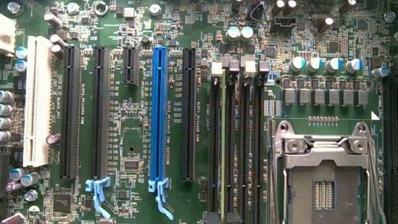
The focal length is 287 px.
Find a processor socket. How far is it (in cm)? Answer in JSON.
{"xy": [324, 188], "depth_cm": 19.9}
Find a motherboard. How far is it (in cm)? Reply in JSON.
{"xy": [129, 138], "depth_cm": 20.0}
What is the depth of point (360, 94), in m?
0.200
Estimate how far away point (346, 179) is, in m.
0.200
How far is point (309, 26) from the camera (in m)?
0.207
